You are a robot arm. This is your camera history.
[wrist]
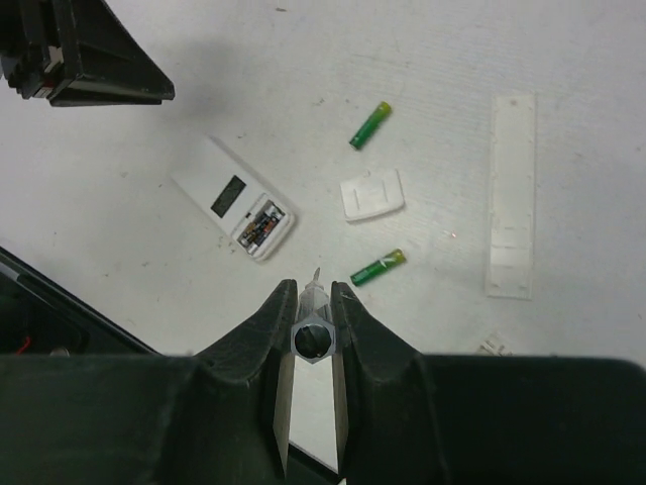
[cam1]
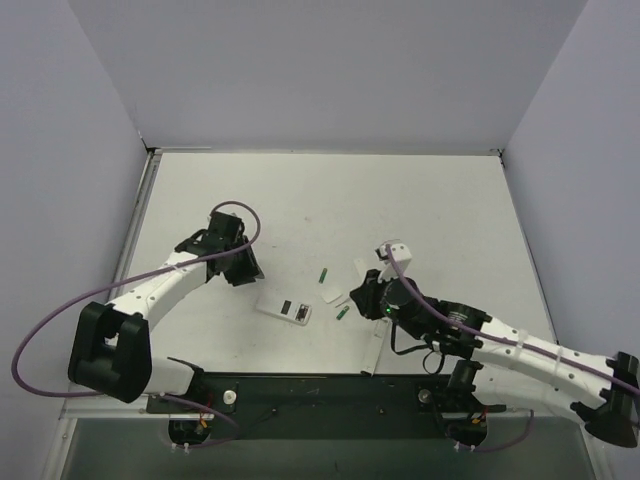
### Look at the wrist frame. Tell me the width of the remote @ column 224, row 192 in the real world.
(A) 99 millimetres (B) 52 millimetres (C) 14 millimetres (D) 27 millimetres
B

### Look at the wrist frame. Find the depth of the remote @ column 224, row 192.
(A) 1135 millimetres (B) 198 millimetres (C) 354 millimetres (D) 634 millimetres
C

